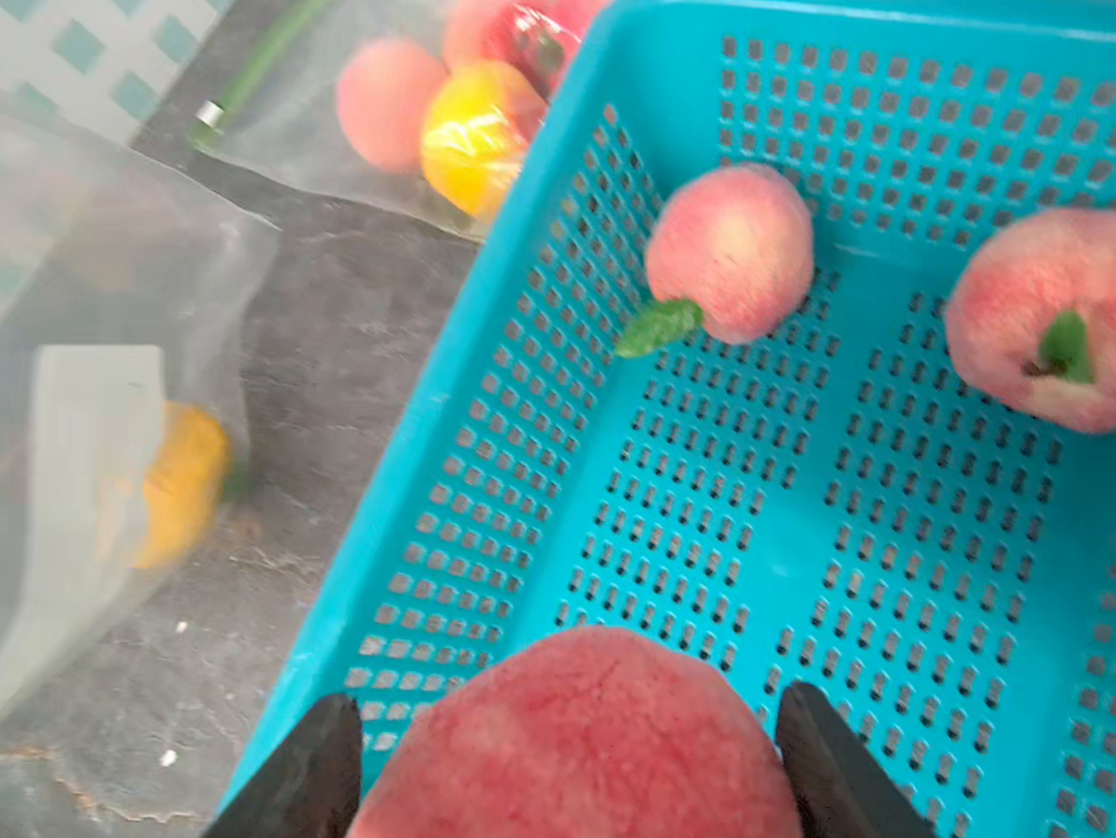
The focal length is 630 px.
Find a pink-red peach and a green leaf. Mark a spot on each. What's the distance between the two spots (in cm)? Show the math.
Pink-red peach: at (580, 826), depth ≈ 7.1 cm
Green leaf: at (661, 323), depth ≈ 29.6 cm
Gap across the image ≈ 8.7 cm
Depth gap = 29.6 − 7.1 = 22.5 cm
Total distance = √(gap across the image² + depth gap²) = √(8.7² + 22.5²) = 24.1 cm
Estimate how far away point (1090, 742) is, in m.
0.207
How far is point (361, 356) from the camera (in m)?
0.372
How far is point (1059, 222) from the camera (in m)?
0.221
